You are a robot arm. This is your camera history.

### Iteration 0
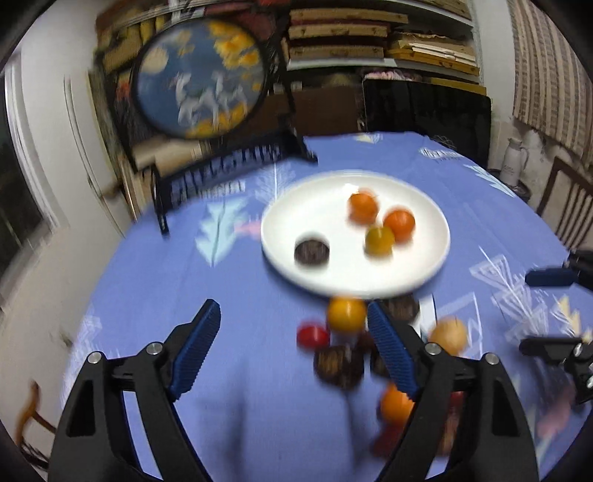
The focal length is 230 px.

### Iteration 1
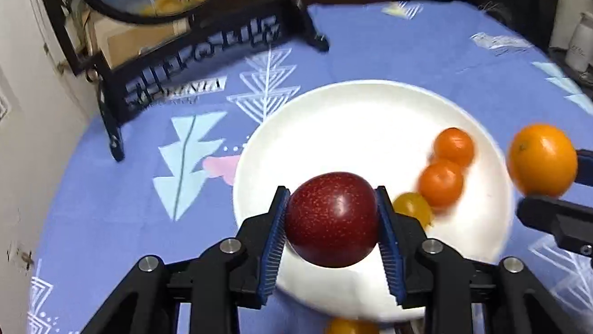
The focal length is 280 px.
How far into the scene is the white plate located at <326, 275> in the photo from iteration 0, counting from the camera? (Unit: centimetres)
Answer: 25.9 centimetres from the camera.
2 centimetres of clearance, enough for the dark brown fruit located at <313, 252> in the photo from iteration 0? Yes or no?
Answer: No.
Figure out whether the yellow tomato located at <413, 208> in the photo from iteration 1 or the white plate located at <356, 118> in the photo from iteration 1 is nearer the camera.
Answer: That's the yellow tomato.
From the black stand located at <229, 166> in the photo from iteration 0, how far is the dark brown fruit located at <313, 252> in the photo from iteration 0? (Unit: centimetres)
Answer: Somewhere around 33.9 centimetres.
